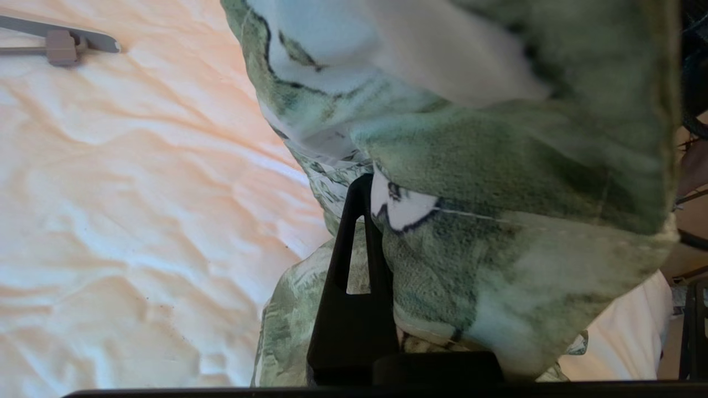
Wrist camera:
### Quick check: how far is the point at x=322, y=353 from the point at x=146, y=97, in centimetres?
It comes to 45.4 cm.

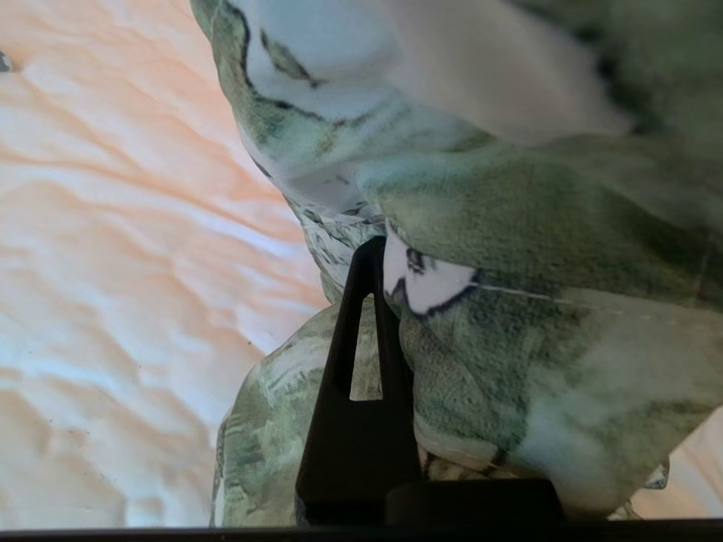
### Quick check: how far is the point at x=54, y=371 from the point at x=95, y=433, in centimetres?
It comes to 5.0 cm.

